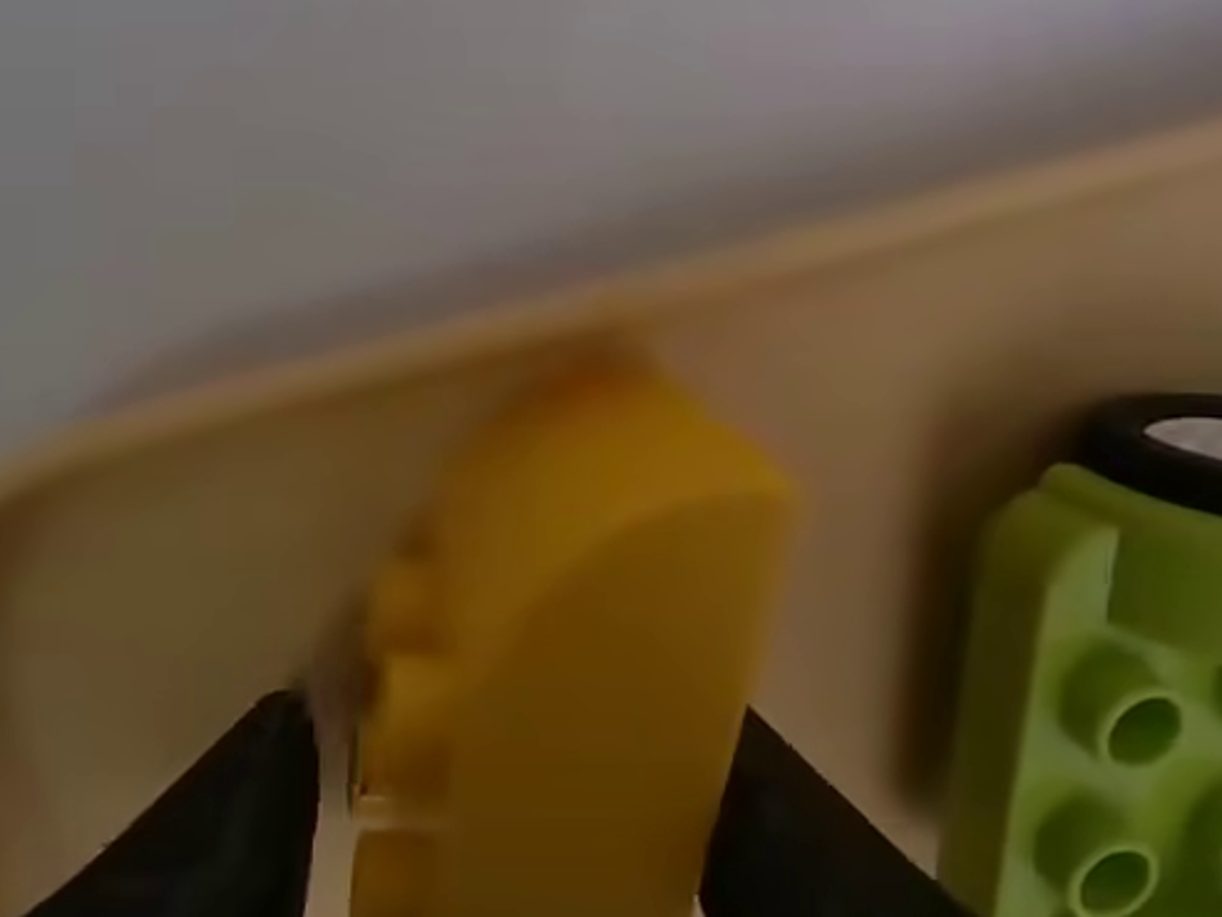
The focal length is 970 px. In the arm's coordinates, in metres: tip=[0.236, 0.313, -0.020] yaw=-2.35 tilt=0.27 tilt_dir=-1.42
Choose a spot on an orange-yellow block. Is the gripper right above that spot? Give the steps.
Orange-yellow block: pixel (599, 707)
Where the gripper would land: (498, 746)
Error right in the image ~ 0.004 m
Error up in the image ~ 0.018 m
Image right, in the arm's axes = (cos(yaw), sin(yaw)) = (cos(-2.35), sin(-2.35)) = (-0.703, -0.711)
Image up, in the arm's axes = (-sin(yaw), cos(yaw)) = (0.711, -0.703)
Move = error right * image right + error up * image up = 0.004 * (-0.703, -0.711) + 0.018 * (0.711, -0.703) = (0.010, -0.015) m
Target = tip + move = (0.236, 0.313) + (0.010, -0.015) = (0.246, 0.298) m
Length of the move = sqrt(0.010**2 + (-0.015)**2) = 0.018 m
Lined up (within 0.02 m)? 0.018 < 0.02, so yes
